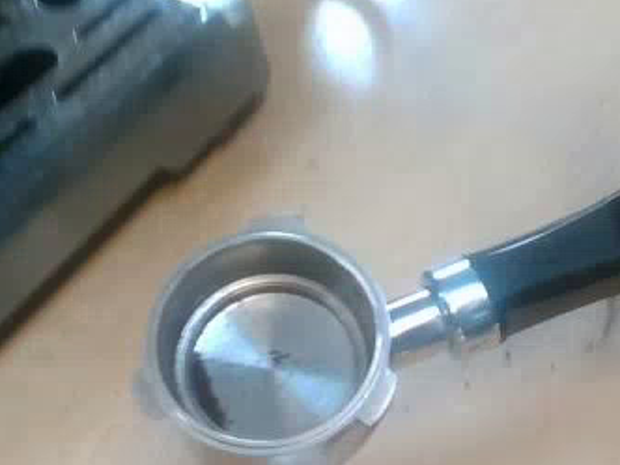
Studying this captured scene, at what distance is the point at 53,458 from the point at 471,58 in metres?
0.276

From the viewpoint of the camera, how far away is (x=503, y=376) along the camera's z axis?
0.418 metres

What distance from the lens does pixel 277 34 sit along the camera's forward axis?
550 millimetres

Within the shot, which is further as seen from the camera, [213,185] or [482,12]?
[482,12]

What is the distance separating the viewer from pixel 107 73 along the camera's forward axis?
0.442 metres

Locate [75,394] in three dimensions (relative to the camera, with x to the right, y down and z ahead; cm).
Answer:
(-8.3, 5.8, 40.8)

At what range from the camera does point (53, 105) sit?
429 mm

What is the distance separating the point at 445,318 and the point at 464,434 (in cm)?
10.6

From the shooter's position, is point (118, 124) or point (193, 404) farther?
point (118, 124)

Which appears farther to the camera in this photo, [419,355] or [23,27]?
[23,27]

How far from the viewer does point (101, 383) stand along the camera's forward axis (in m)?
0.411

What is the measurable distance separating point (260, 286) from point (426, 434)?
10.5cm

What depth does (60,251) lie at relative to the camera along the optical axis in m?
0.417

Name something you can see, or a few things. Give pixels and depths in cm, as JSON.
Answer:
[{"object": "pale wooden table", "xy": [531, 92], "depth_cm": 52.6}, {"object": "slotted metal tray", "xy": [10, 103], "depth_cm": 43.6}, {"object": "metal holder", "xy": [467, 297], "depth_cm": 30.8}]

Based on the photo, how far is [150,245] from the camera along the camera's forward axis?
17.95 inches

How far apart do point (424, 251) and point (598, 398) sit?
92 millimetres

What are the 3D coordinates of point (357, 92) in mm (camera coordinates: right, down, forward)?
(22, -65, 523)

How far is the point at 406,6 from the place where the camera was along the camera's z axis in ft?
1.863
